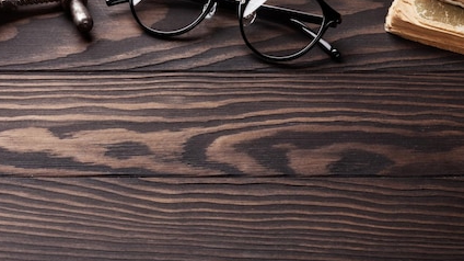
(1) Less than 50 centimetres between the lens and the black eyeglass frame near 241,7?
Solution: Nope.
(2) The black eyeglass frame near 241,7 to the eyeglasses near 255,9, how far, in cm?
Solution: Roughly 1.4 centimetres.
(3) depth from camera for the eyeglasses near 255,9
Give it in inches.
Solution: Around 39.0 inches.
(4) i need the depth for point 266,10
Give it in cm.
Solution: Its depth is about 100.3 centimetres.
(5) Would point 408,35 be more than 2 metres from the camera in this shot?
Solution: Nope.
